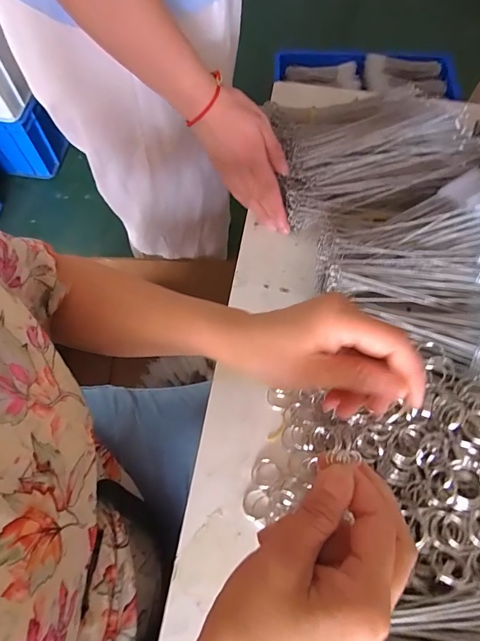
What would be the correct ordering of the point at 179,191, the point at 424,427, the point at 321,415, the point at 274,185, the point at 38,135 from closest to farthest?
the point at 424,427 < the point at 321,415 < the point at 274,185 < the point at 179,191 < the point at 38,135

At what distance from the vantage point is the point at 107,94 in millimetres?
416

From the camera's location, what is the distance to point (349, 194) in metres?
0.449

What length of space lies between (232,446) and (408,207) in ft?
1.049

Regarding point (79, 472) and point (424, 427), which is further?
point (424, 427)

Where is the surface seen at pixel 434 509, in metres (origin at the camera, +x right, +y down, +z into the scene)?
(0.151, 0.147, 0.305)

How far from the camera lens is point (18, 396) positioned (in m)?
0.231

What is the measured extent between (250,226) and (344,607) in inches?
15.41

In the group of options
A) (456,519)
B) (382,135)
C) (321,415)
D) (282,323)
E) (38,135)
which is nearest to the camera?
(282,323)

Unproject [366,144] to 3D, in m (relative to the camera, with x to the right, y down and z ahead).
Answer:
(0.149, -0.209, 0.465)

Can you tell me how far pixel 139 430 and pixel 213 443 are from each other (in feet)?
0.322

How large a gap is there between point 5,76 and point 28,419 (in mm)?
1305

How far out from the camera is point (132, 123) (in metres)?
0.456

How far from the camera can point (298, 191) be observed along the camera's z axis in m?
0.451

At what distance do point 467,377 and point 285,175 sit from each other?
27.8cm

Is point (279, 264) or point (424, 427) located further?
point (279, 264)

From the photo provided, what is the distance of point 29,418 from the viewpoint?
22.9 centimetres

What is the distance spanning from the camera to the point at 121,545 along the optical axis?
33.1 cm

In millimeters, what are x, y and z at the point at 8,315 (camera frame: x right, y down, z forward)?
(-147, -3, 250)

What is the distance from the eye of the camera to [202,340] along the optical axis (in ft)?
0.918

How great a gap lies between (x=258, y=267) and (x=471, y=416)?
0.251 metres

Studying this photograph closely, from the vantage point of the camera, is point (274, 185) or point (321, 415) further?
point (274, 185)

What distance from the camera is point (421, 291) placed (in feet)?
1.262
